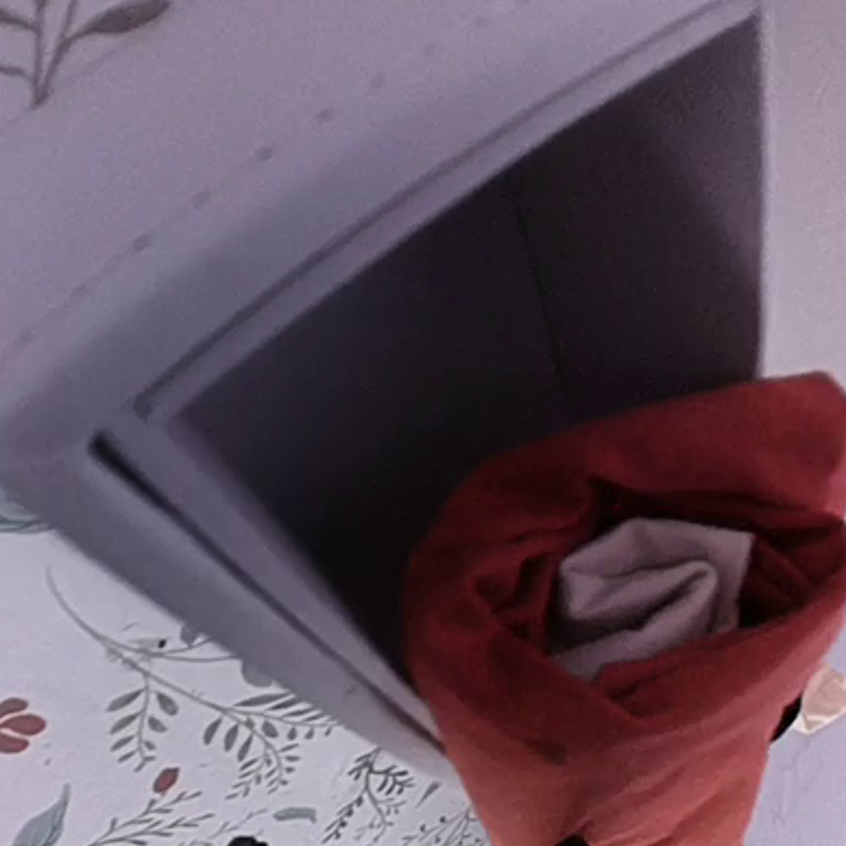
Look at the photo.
How broad is the roll?
=> 0.6 in or so.
What's the depth of the roll in this frame?
=> Looks like 3.1 in.
